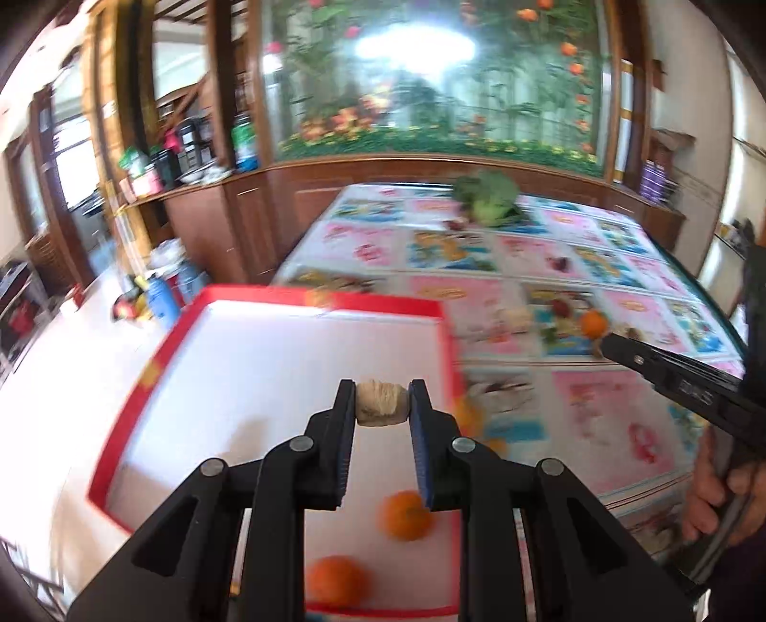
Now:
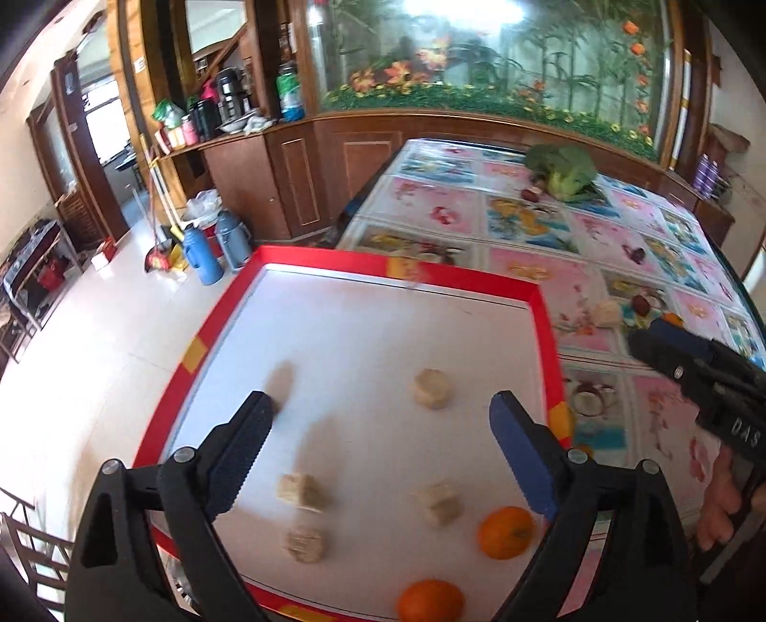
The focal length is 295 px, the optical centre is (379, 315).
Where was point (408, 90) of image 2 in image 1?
[355, 135]
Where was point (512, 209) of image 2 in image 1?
[435, 240]
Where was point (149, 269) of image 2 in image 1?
[116, 318]
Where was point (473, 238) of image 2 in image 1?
[392, 269]
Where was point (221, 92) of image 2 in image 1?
[181, 142]
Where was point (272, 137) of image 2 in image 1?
[229, 187]
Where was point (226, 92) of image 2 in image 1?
[187, 142]
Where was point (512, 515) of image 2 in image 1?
[405, 497]
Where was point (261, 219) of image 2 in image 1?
[221, 268]
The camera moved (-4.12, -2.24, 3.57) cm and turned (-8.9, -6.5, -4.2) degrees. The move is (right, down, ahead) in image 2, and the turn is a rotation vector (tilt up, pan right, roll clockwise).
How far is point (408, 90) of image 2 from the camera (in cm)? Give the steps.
Same point in image 1: (355, 135)
Lens distortion: too large to triangulate
Depth by eye ~ 94.5 cm
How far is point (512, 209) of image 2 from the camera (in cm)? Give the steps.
Same point in image 1: (435, 240)
Lens distortion: too large to triangulate
Depth by eye ~ 34.8 cm
